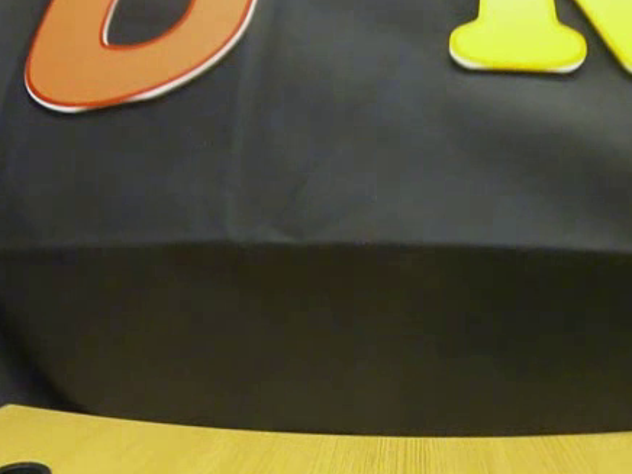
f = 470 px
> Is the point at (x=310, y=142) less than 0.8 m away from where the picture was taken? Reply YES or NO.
YES
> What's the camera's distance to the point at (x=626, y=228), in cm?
29 cm
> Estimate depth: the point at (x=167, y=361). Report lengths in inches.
14 in
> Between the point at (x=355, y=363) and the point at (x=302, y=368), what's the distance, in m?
0.04 m
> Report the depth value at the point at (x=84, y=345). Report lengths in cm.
38 cm
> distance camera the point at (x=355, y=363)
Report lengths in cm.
33 cm
